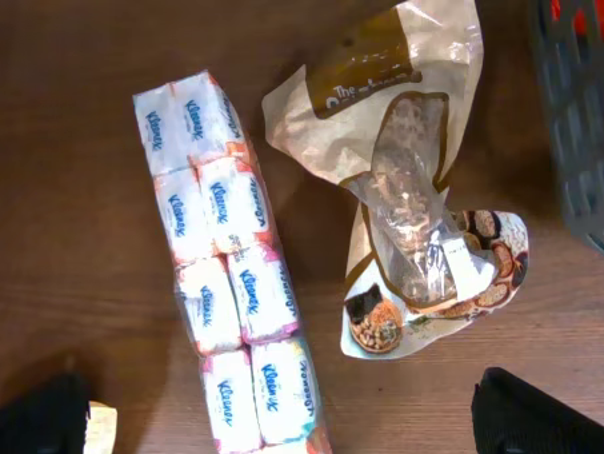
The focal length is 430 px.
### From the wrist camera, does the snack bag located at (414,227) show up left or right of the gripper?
Hmm, right.

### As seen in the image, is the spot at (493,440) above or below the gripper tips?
In the image, the spot at (493,440) is below the gripper tips.

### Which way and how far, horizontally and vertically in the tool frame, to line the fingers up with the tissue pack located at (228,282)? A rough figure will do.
Move 4 centimeters left and 6 centimeters down.

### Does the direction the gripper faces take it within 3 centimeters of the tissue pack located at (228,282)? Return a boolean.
False

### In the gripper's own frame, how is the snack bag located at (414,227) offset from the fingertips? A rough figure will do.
It's 7 centimeters right, 3 centimeters down and 15 centimeters forward.

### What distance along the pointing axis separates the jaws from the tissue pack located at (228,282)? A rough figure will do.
It's 14 centimeters.

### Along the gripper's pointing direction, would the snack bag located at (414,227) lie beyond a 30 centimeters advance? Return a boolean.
False

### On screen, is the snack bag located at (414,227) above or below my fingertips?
The snack bag located at (414,227) appears above the fingertips in the camera image.

